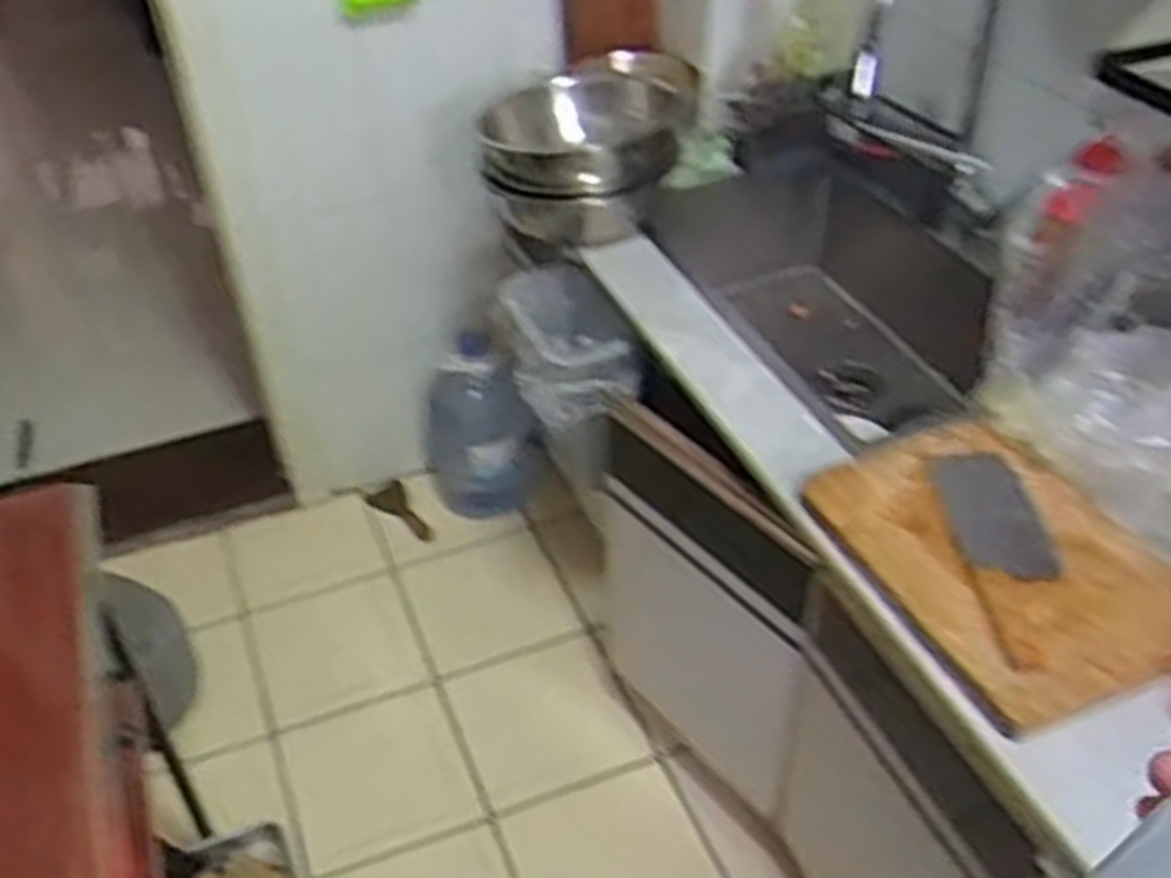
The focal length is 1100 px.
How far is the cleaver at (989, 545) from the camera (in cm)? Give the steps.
Endpoints: (952, 454), (1038, 668)
Physical size ≈ 22.6 cm
Apparent size = sqrt((1038 - 952)^2 + (668 - 454)^2) = 231 px
Depth = focal length * physical size / apparent size = 1100 * 22.6 / 231 = 107.6 cm
